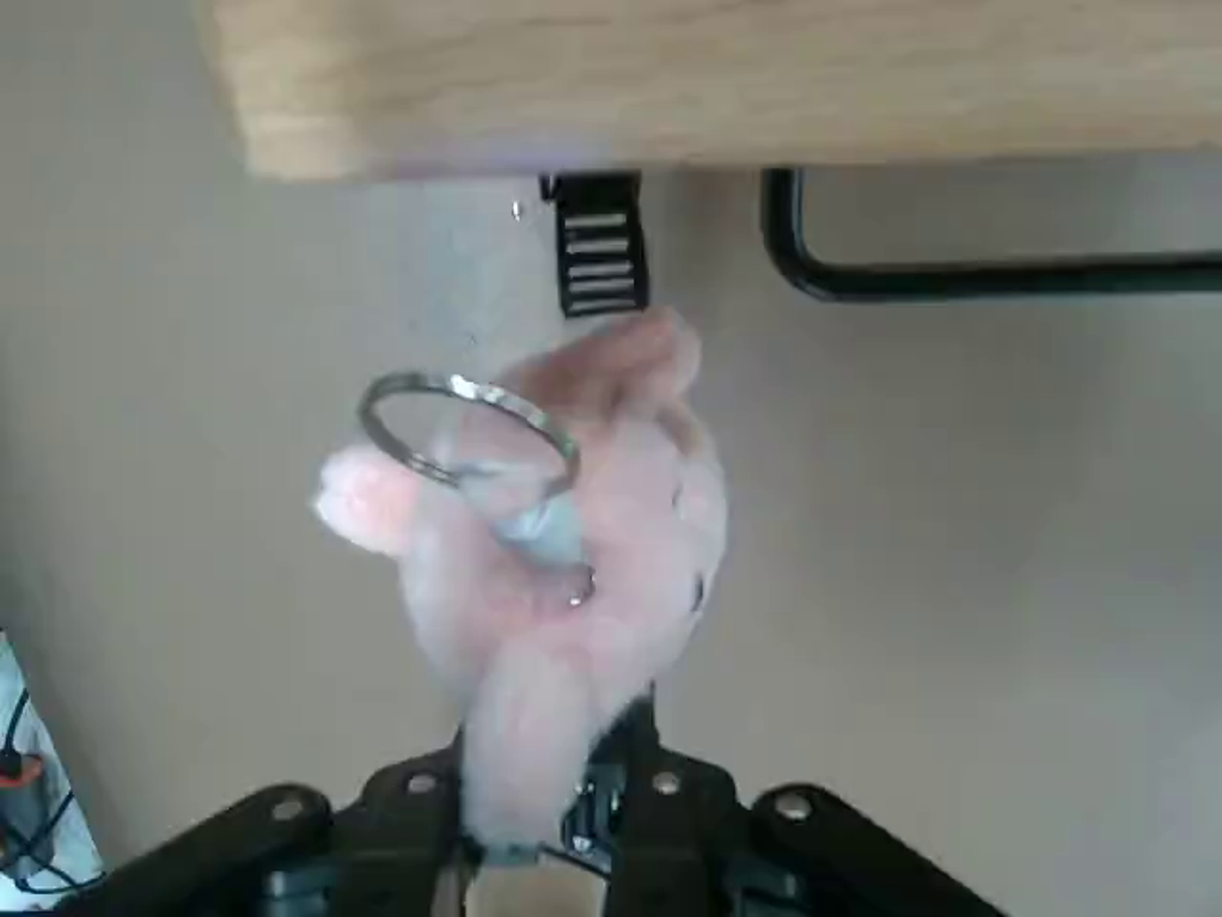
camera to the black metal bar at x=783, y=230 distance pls 159 mm
